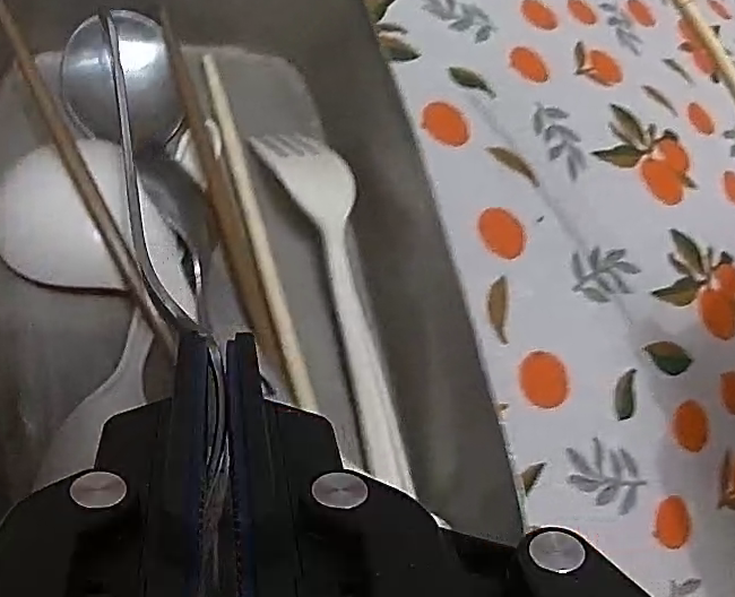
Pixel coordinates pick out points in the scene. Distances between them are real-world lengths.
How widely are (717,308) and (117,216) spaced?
10.17 inches

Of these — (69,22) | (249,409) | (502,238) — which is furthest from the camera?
(502,238)

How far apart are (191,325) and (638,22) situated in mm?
314

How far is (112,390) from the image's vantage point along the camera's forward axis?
17.0 centimetres

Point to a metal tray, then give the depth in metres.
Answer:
(382, 169), 0.209 metres

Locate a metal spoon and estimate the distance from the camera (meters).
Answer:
(178,207), 0.195 meters

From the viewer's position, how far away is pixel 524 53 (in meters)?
0.307

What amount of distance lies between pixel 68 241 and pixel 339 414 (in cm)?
9.4

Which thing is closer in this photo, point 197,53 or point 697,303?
point 197,53

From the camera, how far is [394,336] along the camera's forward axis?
0.211 m

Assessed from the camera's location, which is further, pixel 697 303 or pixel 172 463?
pixel 697 303

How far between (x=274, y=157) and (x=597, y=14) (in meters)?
0.233

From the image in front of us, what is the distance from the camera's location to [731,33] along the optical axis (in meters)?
0.402

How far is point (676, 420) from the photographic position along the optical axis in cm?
26.0

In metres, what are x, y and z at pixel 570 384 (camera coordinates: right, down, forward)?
(0.075, 0.033, 0.247)

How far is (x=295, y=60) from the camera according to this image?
0.810 ft

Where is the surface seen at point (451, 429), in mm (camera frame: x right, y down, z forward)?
(24, 36, 191)

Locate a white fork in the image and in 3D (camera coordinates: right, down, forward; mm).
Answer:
(327, 204), at (-12, -29, 211)

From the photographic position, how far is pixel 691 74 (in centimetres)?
35.8

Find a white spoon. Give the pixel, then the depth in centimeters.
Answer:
(44, 221), 17.5 centimeters

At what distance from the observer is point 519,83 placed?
0.297m
